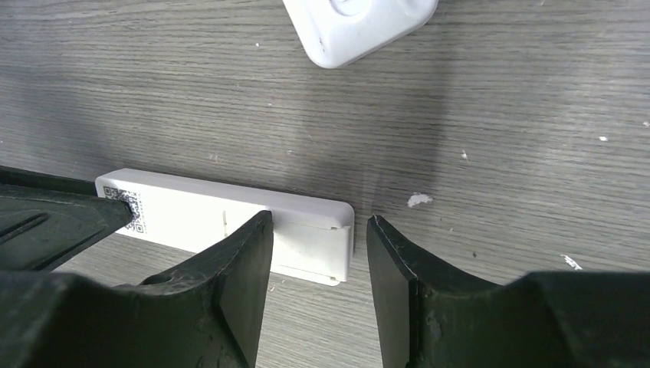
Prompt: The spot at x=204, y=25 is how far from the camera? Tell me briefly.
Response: It's roughly 14.9 centimetres from the lens.

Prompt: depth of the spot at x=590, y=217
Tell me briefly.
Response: Close to 12.4 centimetres.

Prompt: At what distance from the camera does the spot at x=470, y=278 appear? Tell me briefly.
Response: Somewhere near 7.8 centimetres.

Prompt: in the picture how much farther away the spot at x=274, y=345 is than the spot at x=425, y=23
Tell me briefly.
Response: 10.6 centimetres farther.

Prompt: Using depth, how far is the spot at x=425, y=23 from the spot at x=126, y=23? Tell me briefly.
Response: They're about 14.4 centimetres apart.

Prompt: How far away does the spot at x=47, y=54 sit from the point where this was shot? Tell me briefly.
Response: Roughly 18.9 centimetres from the viewpoint.

